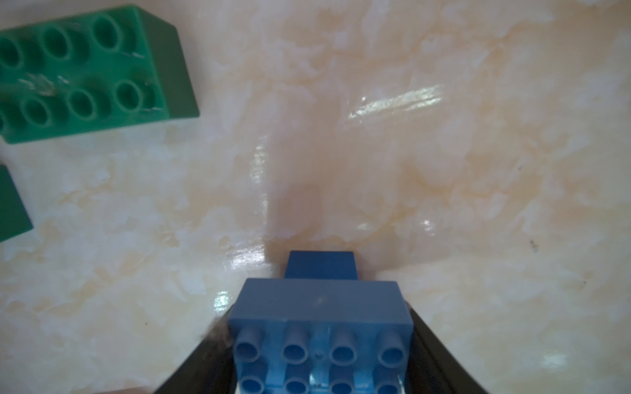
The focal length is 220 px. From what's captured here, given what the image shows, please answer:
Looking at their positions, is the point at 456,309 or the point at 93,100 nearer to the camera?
the point at 93,100

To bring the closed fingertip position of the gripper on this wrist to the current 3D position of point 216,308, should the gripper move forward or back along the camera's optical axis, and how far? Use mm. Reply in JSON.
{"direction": "forward", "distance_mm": 20}

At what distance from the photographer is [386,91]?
0.273 ft

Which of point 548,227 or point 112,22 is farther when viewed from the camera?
point 548,227

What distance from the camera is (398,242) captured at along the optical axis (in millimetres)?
102

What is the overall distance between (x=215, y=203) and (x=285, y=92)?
54 millimetres

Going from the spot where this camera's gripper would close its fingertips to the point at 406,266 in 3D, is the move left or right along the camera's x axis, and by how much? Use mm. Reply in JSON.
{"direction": "right", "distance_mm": 43}

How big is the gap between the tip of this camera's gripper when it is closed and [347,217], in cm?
4.3

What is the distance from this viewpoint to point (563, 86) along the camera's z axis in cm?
8.2

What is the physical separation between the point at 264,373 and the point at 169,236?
7.3 centimetres

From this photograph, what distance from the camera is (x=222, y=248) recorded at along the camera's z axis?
0.344 ft

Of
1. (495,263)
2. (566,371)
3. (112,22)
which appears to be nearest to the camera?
(112,22)

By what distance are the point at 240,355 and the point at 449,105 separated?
106 mm

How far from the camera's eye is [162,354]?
0.126 metres

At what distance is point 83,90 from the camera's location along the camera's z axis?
0.065 meters

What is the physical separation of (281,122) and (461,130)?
0.071m

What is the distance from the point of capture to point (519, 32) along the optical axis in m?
0.077

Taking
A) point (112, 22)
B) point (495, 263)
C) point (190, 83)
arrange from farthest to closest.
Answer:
point (495, 263)
point (190, 83)
point (112, 22)

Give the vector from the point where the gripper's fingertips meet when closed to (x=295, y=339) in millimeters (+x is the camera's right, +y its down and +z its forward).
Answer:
(-6, -12, -33)

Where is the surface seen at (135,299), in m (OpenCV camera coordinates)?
(-0.094, 0.052, 0.115)

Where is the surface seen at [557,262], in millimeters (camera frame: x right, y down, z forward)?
(114, 31, 104)

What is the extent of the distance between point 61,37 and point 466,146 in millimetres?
138

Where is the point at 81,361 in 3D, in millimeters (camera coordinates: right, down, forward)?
(-137, 92, 129)

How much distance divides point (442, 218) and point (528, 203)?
0.119 feet

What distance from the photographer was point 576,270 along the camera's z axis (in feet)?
0.345

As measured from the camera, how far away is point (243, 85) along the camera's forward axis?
0.083 meters

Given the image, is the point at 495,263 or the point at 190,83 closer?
the point at 190,83
